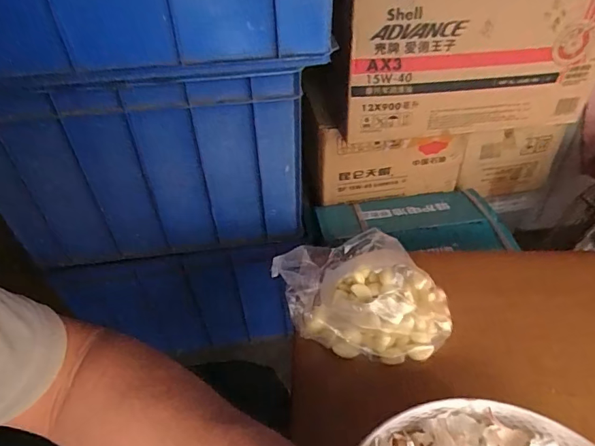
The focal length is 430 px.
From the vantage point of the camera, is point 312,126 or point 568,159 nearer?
point 312,126

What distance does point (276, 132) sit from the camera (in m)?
0.64

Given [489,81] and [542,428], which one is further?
[489,81]

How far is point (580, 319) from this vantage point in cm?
44.6

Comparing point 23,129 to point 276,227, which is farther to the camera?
point 276,227

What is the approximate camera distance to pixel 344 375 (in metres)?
0.45

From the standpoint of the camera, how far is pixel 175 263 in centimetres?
78.2

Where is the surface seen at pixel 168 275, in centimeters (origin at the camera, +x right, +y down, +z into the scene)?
(-23.7, 9.7, 79.3)

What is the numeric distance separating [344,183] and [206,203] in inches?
10.15

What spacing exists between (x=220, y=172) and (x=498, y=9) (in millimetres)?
461

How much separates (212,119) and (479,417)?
1.614 feet

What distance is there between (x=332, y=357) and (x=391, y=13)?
17.26 inches

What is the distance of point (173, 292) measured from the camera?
2.656 ft

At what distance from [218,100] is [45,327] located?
375 mm

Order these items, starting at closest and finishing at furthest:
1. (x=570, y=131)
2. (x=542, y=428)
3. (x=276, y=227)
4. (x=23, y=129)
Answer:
(x=542, y=428) → (x=23, y=129) → (x=276, y=227) → (x=570, y=131)

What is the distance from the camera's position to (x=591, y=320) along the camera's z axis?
17.49 inches

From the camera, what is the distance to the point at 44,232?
2.315ft

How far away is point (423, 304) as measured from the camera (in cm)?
45.4

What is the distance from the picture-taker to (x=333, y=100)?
803mm

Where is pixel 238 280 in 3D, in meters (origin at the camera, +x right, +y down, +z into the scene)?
(-0.110, 0.107, 0.804)

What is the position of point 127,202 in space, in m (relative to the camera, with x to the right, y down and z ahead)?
(-0.274, -0.034, 0.695)

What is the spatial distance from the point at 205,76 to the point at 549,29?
1.525 feet

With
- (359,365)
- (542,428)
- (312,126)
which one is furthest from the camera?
(312,126)
